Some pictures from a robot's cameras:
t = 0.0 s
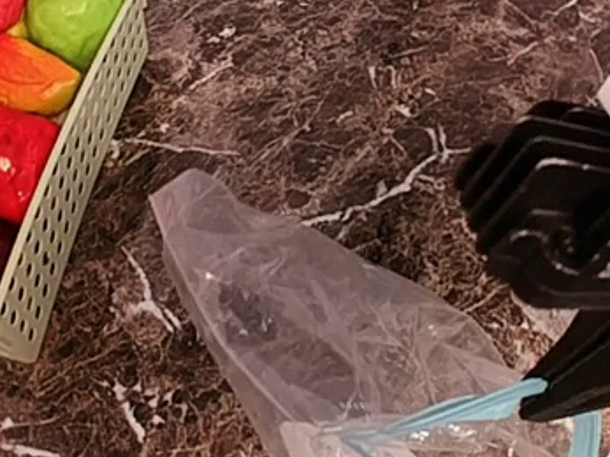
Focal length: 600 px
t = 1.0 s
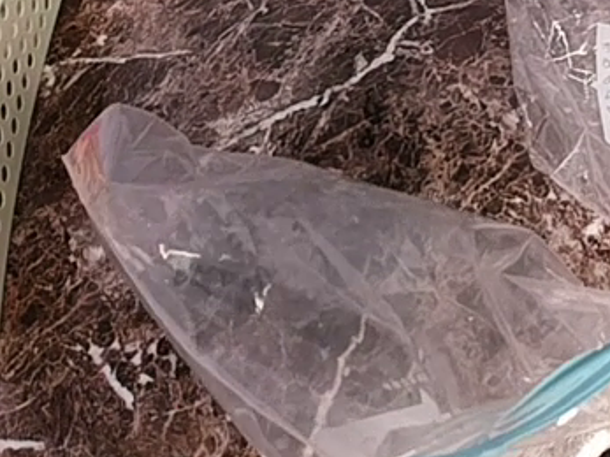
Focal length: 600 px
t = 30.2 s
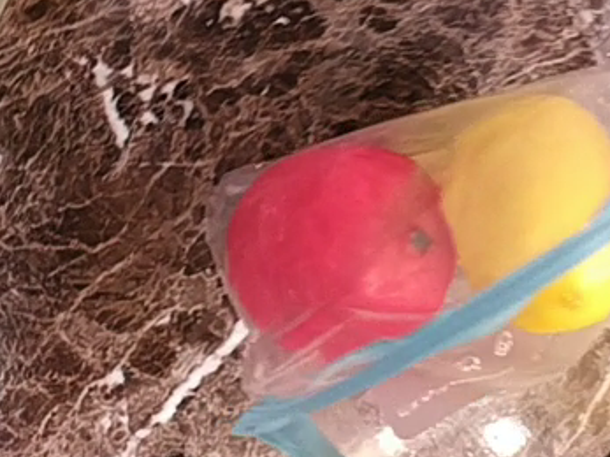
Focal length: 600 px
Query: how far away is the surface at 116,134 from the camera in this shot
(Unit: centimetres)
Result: roughly 25 centimeters
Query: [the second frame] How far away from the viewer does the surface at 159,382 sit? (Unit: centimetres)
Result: roughly 29 centimeters
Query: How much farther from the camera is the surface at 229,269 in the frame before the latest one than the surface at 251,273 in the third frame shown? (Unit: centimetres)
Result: 10 centimeters
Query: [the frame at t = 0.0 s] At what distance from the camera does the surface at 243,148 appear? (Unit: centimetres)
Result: roughly 44 centimeters
